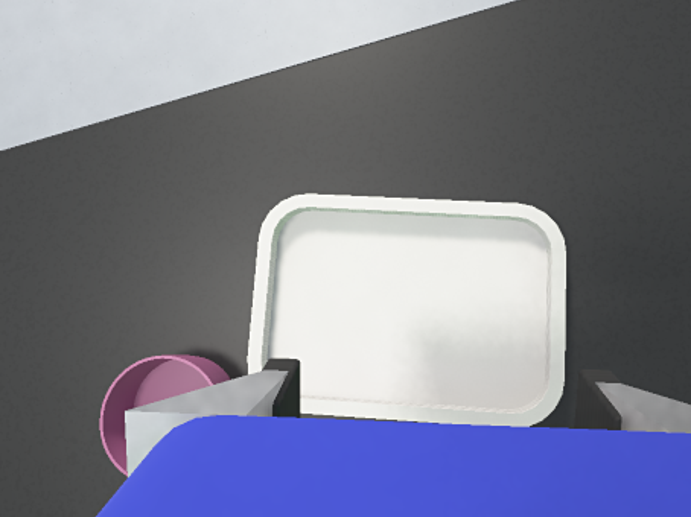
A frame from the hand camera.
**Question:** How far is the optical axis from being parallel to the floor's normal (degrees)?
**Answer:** Approx. 9 deg.

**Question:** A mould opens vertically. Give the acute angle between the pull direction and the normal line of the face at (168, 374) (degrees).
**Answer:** Approx. 0 deg.

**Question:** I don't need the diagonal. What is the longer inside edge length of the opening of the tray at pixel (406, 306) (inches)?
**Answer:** Approx. 5 inches.

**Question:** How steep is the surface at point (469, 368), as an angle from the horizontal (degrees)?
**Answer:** Approx. 0 deg.

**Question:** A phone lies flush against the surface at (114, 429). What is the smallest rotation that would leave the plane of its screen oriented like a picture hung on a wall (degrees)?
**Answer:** Approx. 3 deg.

